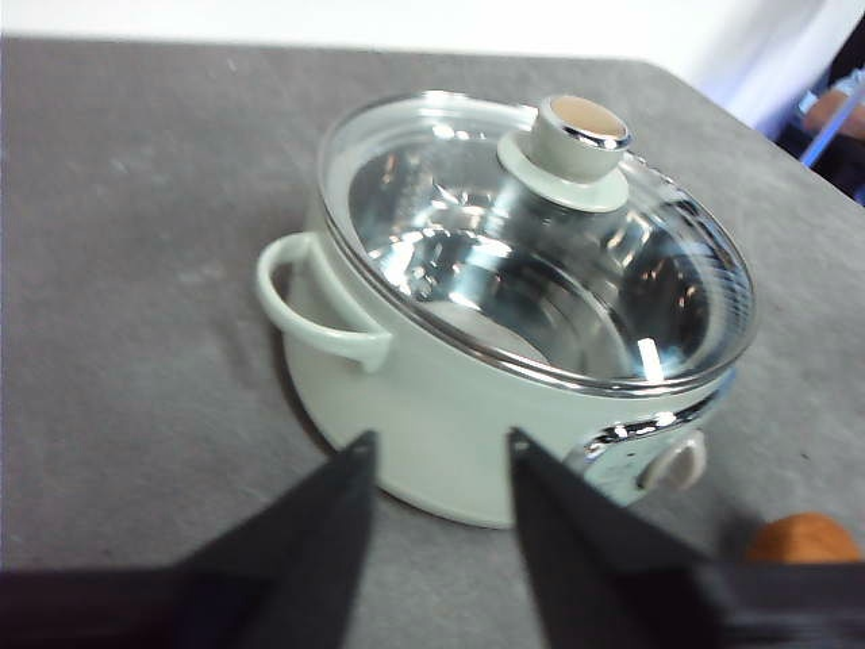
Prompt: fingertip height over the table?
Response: 7.8 inches.

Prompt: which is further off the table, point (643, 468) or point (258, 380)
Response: Point (643, 468).

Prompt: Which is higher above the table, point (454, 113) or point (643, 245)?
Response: Point (454, 113).

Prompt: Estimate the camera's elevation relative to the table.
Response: 12.0 inches.

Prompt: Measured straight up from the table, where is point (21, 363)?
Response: 0.0 inches.

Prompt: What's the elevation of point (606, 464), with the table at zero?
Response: 3.8 inches.

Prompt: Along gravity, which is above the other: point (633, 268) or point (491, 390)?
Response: Point (491, 390).

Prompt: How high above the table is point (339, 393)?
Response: 2.6 inches.

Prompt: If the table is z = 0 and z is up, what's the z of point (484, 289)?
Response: 0.9 inches.

